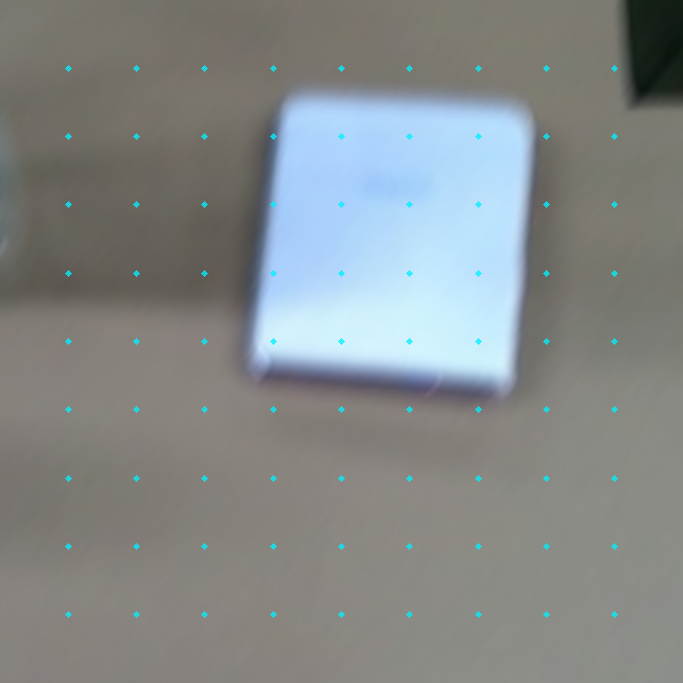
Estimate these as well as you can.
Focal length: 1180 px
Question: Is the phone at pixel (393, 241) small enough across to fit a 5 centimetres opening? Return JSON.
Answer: {"answer": false}

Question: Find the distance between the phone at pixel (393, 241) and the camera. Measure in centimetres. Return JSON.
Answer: {"answer_cm": 34.8}

